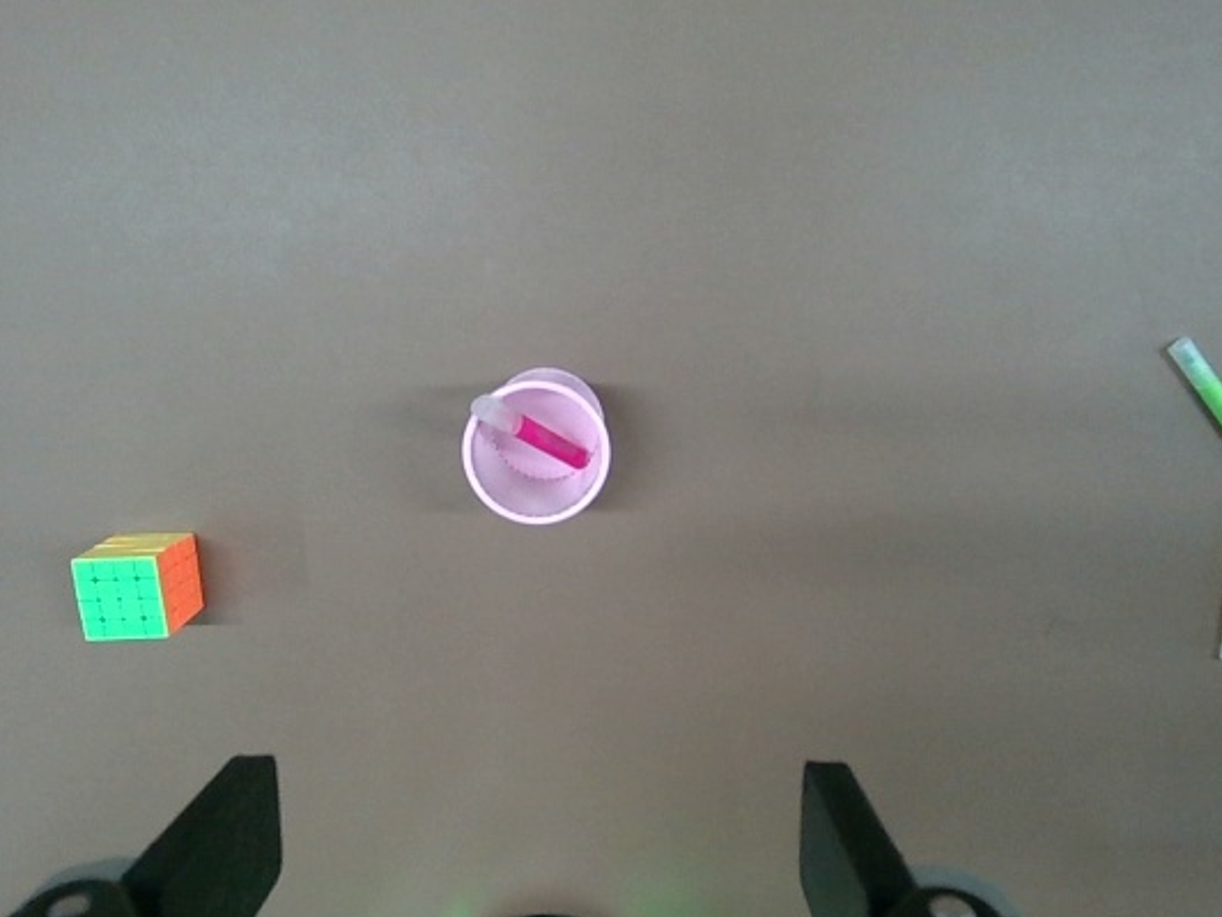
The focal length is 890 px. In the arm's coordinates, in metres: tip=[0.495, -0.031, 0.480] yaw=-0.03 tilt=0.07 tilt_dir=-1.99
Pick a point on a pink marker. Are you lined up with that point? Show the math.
Pink marker: pixel (490, 410)
Going straight down, the gripper lands at: (597, 481)
Gap right in the image ≈ -0.065 m
Gap up in the image ≈ 0.045 m
Image right, in the arm's axes = (cos(yaw), sin(yaw)) = (cos(-0.03), sin(-0.03)) = (1.000, -0.030)
Image up, in the arm's axes = (-sin(yaw), cos(yaw)) = (0.030, 1.000)
Move = gap right * image right + gap up * image up = -0.065 * (1.000, -0.030) + 0.045 * (0.030, 1.000) = (-0.064, 0.047) m
Goal = tip + move = (0.495, -0.031) + (-0.064, 0.047) = (0.431, 0.016) m
Length of the move = sqrt((-0.064)^2 + 0.047^2) = 0.079 m
Lined up (within 0.02 m)? 0.079 >= 0.02, so no
